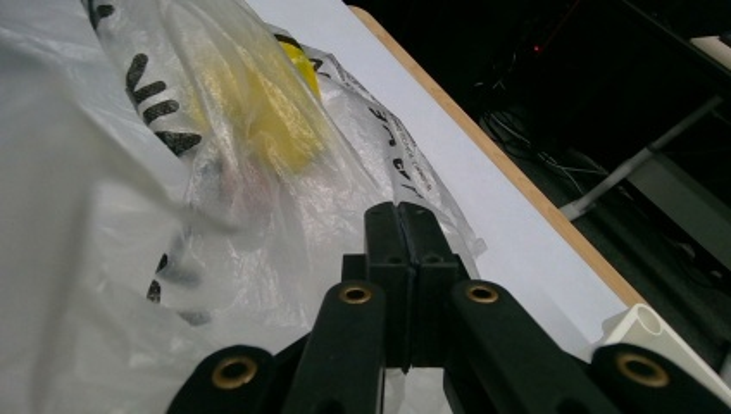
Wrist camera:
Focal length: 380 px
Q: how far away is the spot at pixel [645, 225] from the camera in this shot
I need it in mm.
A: 1779 millimetres
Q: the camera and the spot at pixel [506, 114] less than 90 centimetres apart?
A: no
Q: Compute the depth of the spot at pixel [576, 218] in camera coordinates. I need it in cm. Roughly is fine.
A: 159 centimetres
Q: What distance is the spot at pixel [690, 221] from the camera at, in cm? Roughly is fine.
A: 135 centimetres
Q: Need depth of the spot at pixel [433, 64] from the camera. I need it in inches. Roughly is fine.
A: 61 inches
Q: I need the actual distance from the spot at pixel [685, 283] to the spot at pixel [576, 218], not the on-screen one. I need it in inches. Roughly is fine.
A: 22 inches
